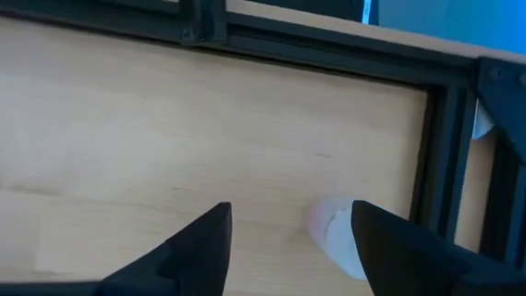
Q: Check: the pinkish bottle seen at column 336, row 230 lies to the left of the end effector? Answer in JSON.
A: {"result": false}
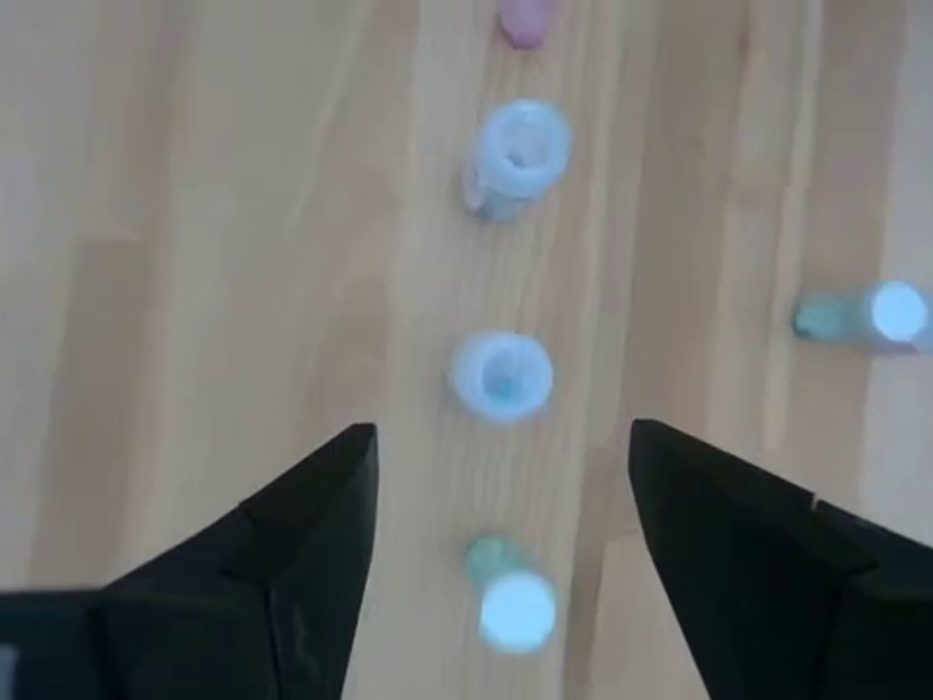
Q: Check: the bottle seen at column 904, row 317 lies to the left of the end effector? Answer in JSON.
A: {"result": false}
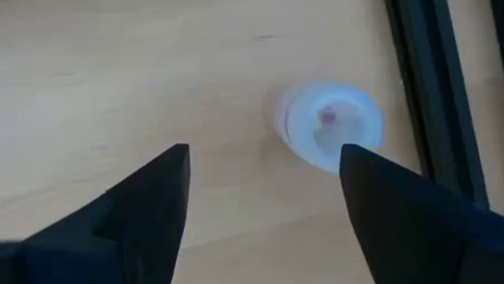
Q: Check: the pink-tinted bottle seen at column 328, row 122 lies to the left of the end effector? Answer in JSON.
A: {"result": false}
